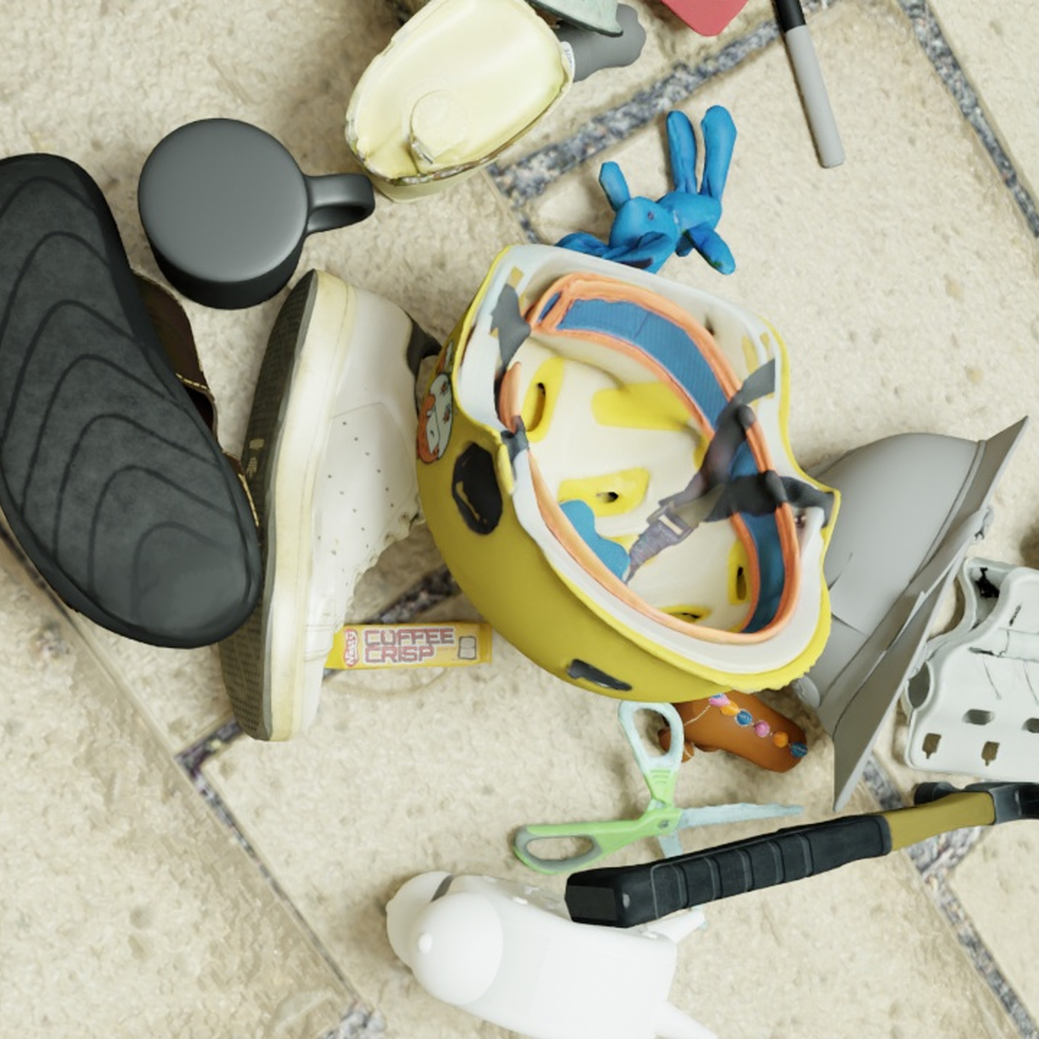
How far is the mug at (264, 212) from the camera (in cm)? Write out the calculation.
Edge pixels: (138, 209), (374, 209)
Real size across the view ≈ 11.8 cm
Size in the image = 374 - 138 = 236 px
Focal length ≈ 1320 px
Depth = focal length * real size / size in the image = 1320 * 11.8 / 236 = 66.0 cm
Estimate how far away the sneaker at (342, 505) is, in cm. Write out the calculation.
Edge pixels: (339, 278), (288, 741)
Real size across the view ≈ 24.2 cm
Size in the image = sqrt((339 - 288)^2 + (741 - 278)^2) = 466 px
Depth = focal length * real size / size in the image = 1320 * 24.2 / 466 = 68.5 cm
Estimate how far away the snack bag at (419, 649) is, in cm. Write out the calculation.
Edge pixels: (330, 649), (492, 645)
Real size across the view ≈ 8.9 cm
Size in the image = sqrt((492 - 330)^2 + (649 - 645)^2) = 162 px
Depth = focal length * real size / size in the image = 1320 * 8.9 / 162 = 72.5 cm
